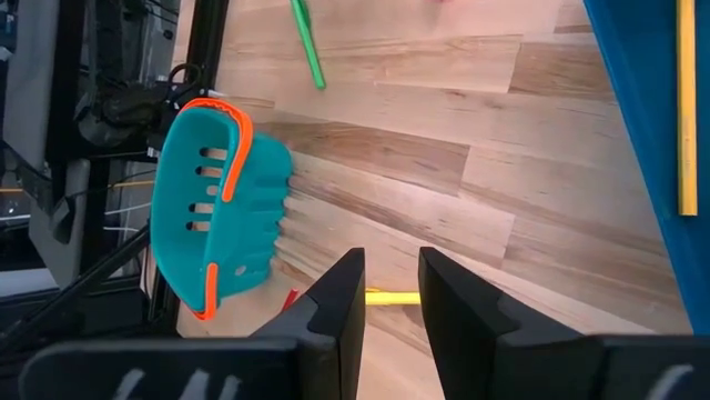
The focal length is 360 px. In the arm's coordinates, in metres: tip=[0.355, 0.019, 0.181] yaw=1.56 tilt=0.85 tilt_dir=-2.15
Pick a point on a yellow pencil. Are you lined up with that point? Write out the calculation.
Yellow pencil: at (683, 170)
Where the gripper would land if it went straight down: (568, 239)
Gap right in the image ≈ 0.062 m
Gap up in the image ≈ 0.042 m
Image right, in the arm's axes = (cos(yaw), sin(yaw)) = (cos(1.56), sin(1.56)) = (0.011, 1.000)
Image up, in the arm's axes = (-sin(yaw), cos(yaw)) = (-1.000, 0.011)
Move = gap right × image right + gap up × image up = 0.062 × (0.011, 1.000) + 0.042 × (-1.000, 0.011) = (-0.041, 0.062) m
Target = tip + move = (0.355, 0.019) + (-0.041, 0.062) = (0.314, 0.081) m
Distance to move = √((-0.041)² + 0.062²) = 0.074 m
Lined up (within 0.02 m)? 0.074 ≥ 0.02, so no
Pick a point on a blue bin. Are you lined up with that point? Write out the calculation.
Blue bin: at (632, 22)
Where the gripper would land if it went straight down: (568, 239)
Gap right in the image ≈ 0.041 m
Gap up in the image ≈ 0.138 m
Image right, in the arm's axes = (cos(yaw), sin(yaw)) = (cos(1.56), sin(1.56)) = (0.011, 1.000)
Image up, in the arm's axes = (-sin(yaw), cos(yaw)) = (-1.000, 0.011)
Move = gap right × image right + gap up × image up = 0.041 × (0.011, 1.000) + 0.138 × (-1.000, 0.011) = (-0.138, 0.043) m
Target = tip + move = (0.355, 0.019) + (-0.138, 0.043) = (0.217, 0.062) m
Distance to move = √((-0.138)² + 0.043²) = 0.145 m
Lined up (within 0.02 m)? 0.145 ≥ 0.02, so no
